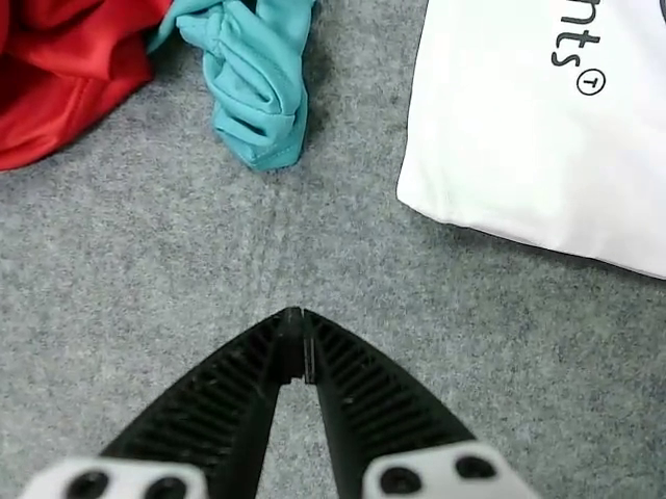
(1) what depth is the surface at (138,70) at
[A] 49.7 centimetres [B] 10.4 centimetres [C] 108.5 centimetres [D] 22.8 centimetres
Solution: [D] 22.8 centimetres
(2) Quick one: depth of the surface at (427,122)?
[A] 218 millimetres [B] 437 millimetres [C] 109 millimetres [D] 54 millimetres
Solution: [A] 218 millimetres
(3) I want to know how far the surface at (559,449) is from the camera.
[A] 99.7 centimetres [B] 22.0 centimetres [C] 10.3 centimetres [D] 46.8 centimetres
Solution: [B] 22.0 centimetres
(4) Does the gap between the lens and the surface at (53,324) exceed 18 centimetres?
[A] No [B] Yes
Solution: [B] Yes
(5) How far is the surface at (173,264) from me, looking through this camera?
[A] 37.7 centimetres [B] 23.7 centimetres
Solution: [B] 23.7 centimetres
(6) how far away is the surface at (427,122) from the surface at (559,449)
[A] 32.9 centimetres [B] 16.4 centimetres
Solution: [B] 16.4 centimetres
